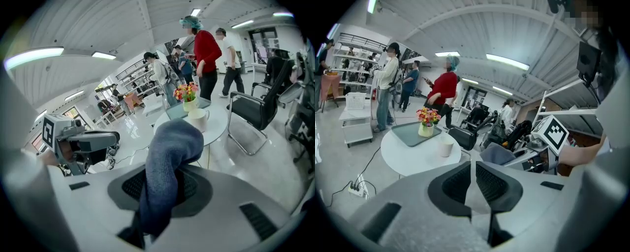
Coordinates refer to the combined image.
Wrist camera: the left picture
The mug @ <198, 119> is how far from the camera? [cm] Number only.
28.8
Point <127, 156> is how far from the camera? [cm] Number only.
140.2
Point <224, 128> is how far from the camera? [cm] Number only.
27.9
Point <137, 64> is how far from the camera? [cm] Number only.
355.2
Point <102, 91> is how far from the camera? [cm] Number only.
418.4
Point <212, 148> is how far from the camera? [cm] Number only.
81.7
